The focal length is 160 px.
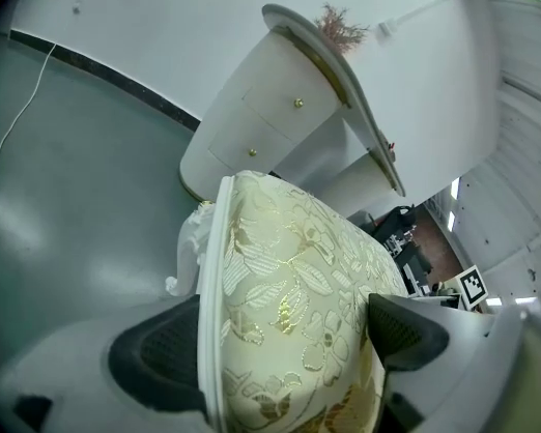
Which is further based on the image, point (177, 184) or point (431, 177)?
point (431, 177)

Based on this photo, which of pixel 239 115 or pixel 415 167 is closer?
pixel 239 115

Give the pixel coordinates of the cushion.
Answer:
(289, 288)

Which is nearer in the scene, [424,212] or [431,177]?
[431,177]

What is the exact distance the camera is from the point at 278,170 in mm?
1230

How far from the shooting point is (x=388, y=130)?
91.1 cm

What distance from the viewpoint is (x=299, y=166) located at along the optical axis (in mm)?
1203

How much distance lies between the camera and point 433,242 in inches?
146.66

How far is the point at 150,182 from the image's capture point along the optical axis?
0.595 m

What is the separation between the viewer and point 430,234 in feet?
12.722

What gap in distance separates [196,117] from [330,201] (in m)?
1.026

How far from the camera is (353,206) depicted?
90.3 cm

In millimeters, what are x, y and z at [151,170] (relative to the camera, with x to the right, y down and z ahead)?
(-546, -210, 623)

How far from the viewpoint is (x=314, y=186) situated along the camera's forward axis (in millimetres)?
1374

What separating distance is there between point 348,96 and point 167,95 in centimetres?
104.0

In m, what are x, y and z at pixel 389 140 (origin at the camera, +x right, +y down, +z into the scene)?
(0.941, -0.632, 0.975)

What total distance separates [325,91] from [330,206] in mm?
685

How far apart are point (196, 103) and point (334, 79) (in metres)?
0.853
